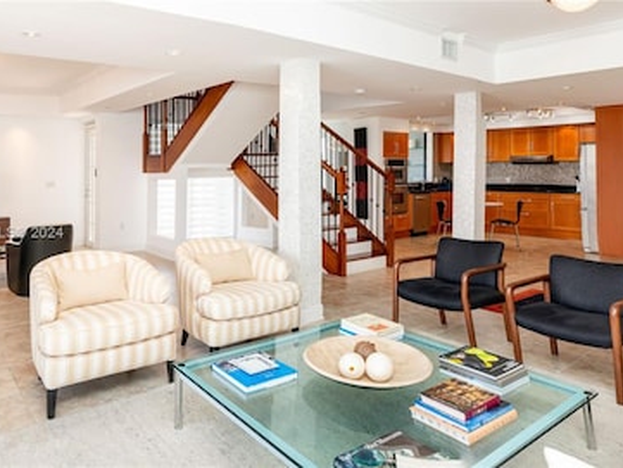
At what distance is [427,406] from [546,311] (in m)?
1.59

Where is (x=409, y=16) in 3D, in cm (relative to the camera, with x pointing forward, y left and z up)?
(457, -82, 180)

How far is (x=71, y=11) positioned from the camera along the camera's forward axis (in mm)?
3620

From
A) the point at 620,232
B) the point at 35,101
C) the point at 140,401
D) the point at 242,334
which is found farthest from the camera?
the point at 35,101

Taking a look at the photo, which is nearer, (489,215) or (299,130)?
(299,130)

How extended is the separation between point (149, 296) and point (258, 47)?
202 centimetres

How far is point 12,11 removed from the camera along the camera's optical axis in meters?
3.71

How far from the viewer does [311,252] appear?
16.3ft

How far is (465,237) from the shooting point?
21.0 ft

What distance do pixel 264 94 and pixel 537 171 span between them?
6.81 m

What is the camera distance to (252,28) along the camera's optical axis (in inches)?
153

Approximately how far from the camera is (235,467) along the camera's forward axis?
2532mm

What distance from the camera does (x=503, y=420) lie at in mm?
2086

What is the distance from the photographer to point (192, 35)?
13.5 ft

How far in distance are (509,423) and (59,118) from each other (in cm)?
977

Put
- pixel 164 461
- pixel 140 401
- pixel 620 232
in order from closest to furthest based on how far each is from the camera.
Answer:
pixel 164 461 → pixel 140 401 → pixel 620 232

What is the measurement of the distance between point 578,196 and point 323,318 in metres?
6.94

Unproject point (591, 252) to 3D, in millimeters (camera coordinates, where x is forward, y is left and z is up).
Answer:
(8376, -4427, -303)

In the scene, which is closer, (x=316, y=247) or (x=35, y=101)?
(x=316, y=247)

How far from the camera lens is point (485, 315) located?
196 inches

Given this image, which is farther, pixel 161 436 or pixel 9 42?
pixel 9 42

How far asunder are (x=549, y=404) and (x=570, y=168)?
9682 millimetres

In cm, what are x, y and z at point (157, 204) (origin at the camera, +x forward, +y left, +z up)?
(942, 240, 47)
